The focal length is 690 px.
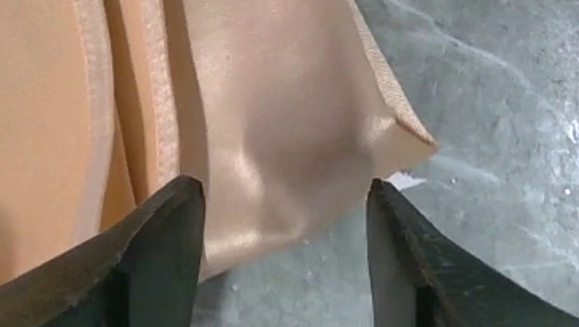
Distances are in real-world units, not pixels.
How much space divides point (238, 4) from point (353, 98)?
3.7 cm

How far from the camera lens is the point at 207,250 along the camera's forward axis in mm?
181

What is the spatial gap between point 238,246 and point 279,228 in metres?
0.012

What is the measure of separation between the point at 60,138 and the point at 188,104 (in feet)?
0.113

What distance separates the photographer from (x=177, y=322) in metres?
0.119

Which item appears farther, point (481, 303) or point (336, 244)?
point (336, 244)

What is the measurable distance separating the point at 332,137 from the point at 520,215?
5.4cm

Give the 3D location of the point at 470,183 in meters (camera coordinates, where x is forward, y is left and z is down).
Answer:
(0.181, -0.047, 0.005)

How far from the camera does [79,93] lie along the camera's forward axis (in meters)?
0.175

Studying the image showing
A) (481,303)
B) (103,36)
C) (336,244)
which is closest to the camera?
(481,303)

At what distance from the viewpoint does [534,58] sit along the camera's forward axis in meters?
0.169

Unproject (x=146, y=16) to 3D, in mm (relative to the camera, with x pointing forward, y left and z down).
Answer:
(167, 34, -36)

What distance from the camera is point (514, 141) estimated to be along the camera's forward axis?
17.6 centimetres

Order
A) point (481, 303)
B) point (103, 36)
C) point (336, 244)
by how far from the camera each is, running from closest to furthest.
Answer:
1. point (481, 303)
2. point (103, 36)
3. point (336, 244)

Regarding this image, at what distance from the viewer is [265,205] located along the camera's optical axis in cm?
18.2

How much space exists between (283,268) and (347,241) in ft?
0.064

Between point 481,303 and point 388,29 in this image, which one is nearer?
point 481,303

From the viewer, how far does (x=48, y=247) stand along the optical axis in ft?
0.596

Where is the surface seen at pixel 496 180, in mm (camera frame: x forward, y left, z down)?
(180, -54, 4)

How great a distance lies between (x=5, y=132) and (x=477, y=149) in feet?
0.399

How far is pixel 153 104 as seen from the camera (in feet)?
0.573

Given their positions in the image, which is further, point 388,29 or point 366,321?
point 366,321

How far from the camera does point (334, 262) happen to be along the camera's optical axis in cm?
19.1
